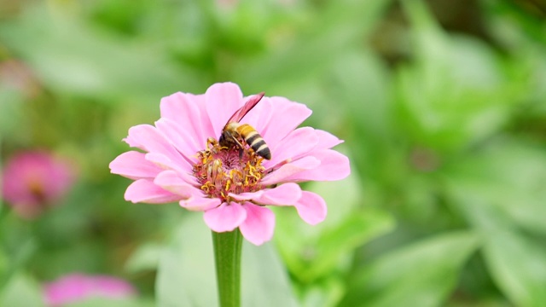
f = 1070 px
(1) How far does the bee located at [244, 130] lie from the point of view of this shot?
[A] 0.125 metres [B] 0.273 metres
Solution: [B]
